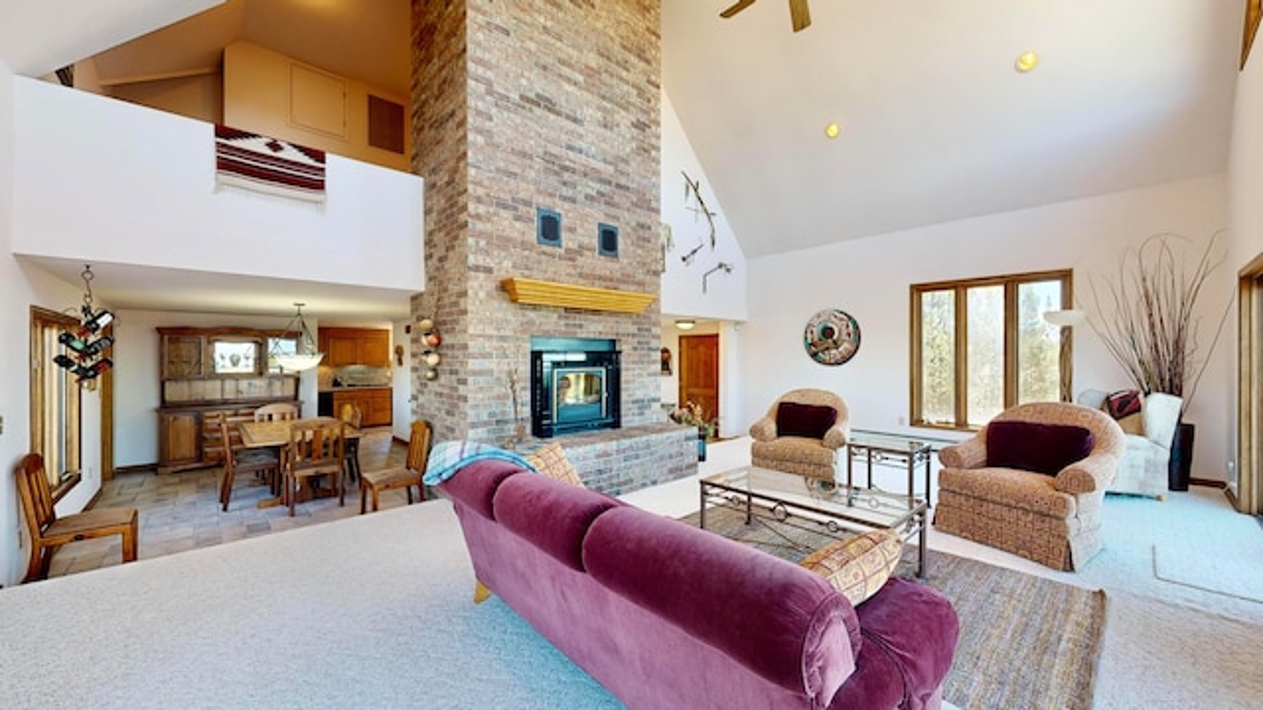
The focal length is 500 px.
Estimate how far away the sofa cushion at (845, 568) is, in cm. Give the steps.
Edges: (895, 532), (844, 596)
Physical size ≈ 25.0 cm
Apparent size = √((895 - 844)² + (596 - 532)²) = 82 px
Distance = focal length × physical size / apparent size = 500 × 25.0 / 82 = 152.4 cm
